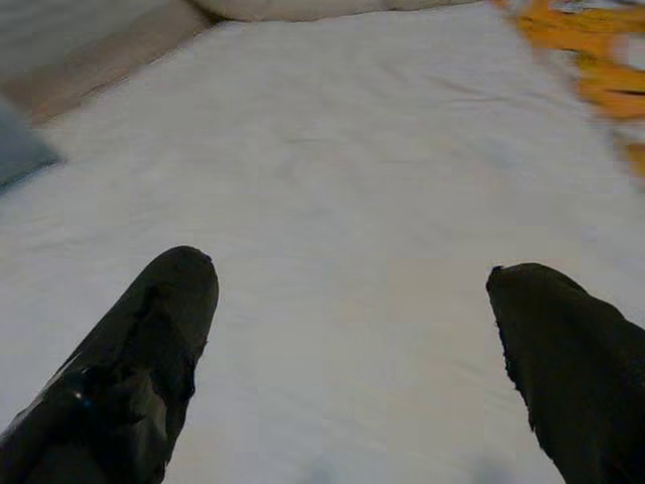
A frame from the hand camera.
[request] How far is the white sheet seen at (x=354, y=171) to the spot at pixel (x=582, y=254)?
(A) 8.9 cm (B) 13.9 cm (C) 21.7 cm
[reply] (C) 21.7 cm
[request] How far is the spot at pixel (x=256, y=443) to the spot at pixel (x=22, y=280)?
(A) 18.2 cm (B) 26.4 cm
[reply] (B) 26.4 cm
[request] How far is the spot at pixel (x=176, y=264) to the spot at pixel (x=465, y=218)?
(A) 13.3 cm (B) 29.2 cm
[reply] (B) 29.2 cm
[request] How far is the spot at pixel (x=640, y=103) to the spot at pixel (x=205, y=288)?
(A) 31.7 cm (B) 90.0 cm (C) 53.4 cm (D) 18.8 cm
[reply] (C) 53.4 cm
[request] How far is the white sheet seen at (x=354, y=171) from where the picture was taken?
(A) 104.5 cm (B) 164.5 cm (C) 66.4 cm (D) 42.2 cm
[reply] (D) 42.2 cm
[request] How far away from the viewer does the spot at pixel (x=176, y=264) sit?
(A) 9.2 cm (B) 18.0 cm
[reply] (A) 9.2 cm
